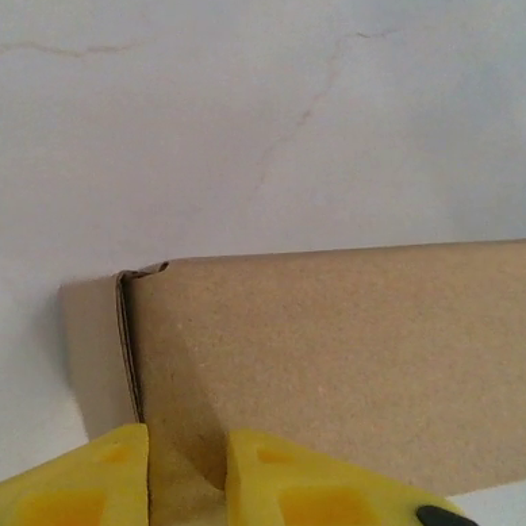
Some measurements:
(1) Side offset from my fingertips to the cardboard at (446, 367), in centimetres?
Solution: right by 5.8
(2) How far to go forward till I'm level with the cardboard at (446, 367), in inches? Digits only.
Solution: 1.2
